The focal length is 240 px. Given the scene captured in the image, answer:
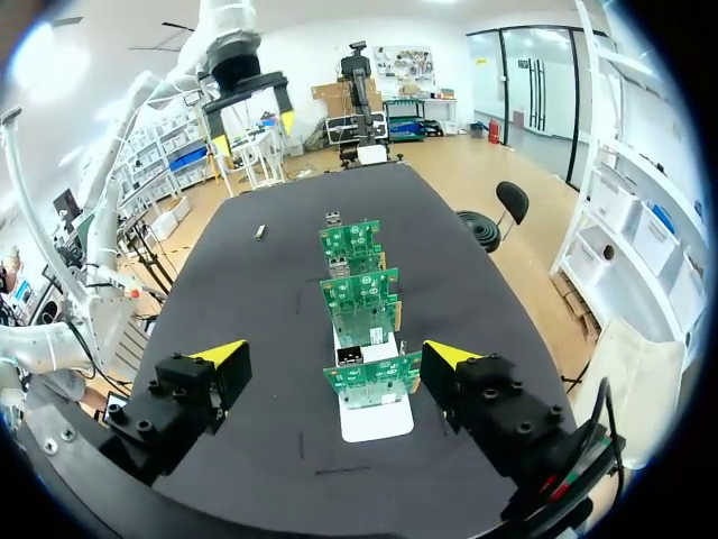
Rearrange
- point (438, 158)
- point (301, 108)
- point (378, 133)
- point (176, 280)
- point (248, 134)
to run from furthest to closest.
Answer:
point (301, 108)
point (438, 158)
point (378, 133)
point (248, 134)
point (176, 280)

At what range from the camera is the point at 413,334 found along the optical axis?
300 mm

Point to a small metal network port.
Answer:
(349, 357)

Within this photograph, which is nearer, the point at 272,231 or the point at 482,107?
the point at 272,231

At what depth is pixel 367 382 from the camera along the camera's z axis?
0.511 feet

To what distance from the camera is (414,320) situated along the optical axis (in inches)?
12.44

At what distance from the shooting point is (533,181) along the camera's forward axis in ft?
6.597

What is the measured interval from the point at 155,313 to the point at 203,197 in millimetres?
2354

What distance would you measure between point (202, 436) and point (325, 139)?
3650 millimetres

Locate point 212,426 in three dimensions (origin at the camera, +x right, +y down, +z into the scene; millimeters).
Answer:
(-45, 57, 58)

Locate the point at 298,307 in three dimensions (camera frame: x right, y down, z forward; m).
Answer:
(-0.072, 0.072, 0.369)

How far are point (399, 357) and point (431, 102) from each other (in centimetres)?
433.2

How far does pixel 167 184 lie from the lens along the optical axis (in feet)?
11.344

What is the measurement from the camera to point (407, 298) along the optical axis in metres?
0.347

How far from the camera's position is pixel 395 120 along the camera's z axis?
3.048 meters

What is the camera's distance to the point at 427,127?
3.248m

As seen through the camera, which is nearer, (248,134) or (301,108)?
(248,134)

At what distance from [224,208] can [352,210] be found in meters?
0.464
